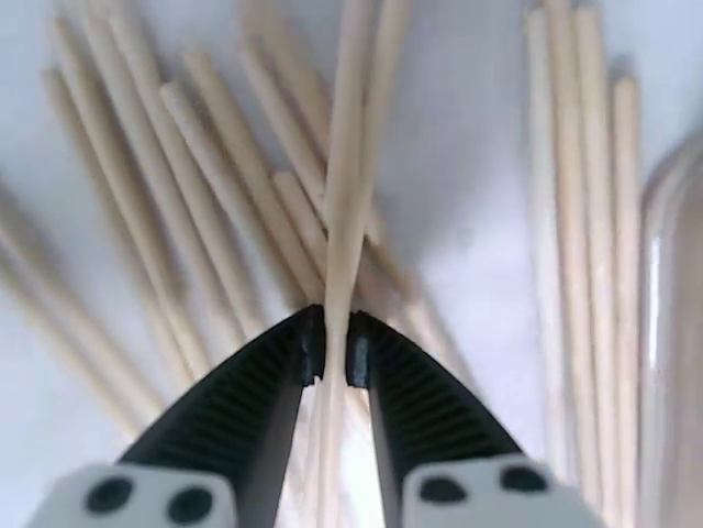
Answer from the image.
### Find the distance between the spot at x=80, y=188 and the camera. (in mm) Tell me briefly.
128 mm or so.

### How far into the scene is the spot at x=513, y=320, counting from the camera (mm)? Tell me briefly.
I'd estimate 147 mm.

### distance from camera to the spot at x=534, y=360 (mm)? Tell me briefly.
About 152 mm from the camera.

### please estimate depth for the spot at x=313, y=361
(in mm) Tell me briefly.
About 128 mm from the camera.

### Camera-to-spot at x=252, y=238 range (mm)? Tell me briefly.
Maybe 137 mm.

